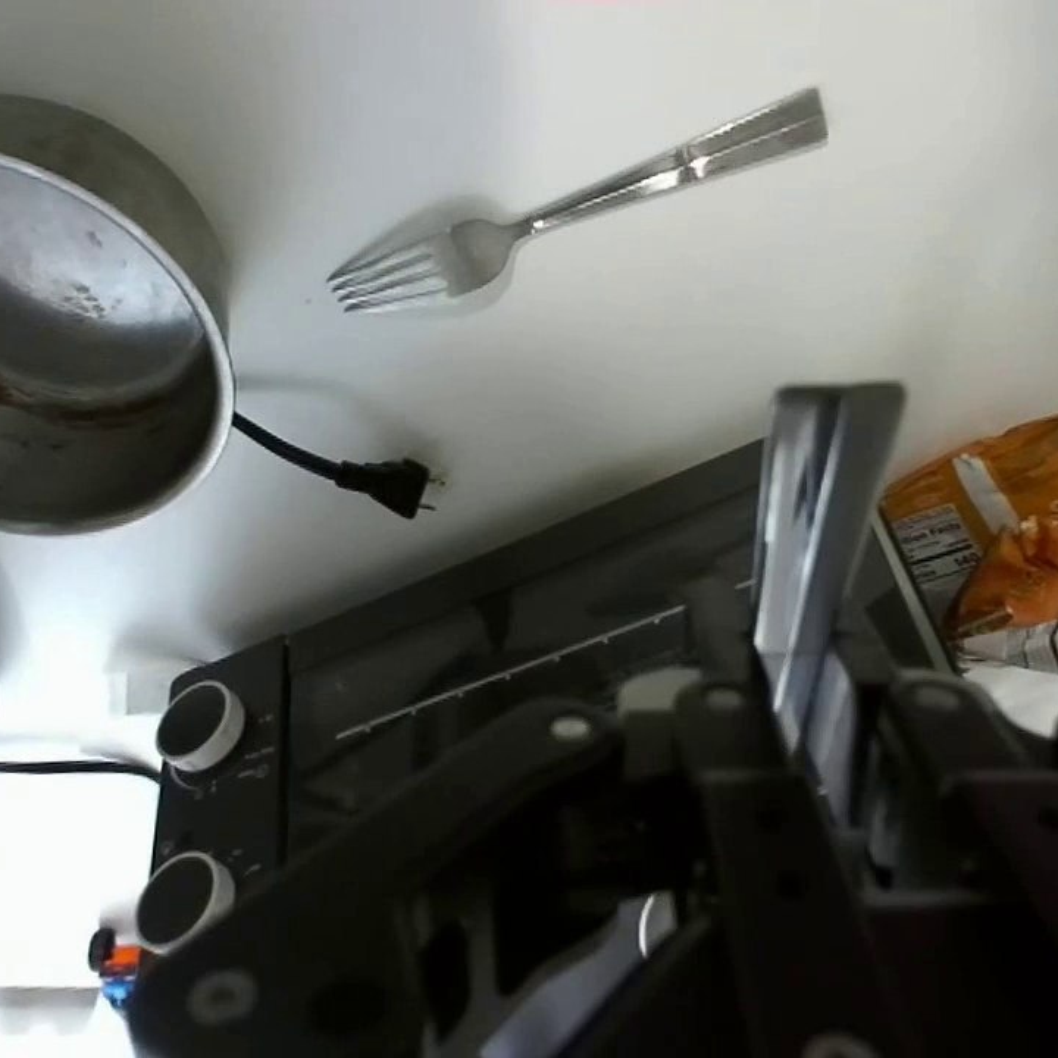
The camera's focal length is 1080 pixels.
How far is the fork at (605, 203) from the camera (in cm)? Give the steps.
Actual size ≈ 20.6 cm
Edge pixels: (339, 301), (825, 123)
Size in pixels = sqrt((825 - 339)^2 + (301 - 123)^2) = 518 px
Depth = focal length * actual size / size in pixels = 1080 * 20.6 / 518 = 42.9 cm
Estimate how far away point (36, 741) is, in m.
0.61
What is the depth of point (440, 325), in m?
0.46
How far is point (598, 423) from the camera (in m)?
0.50
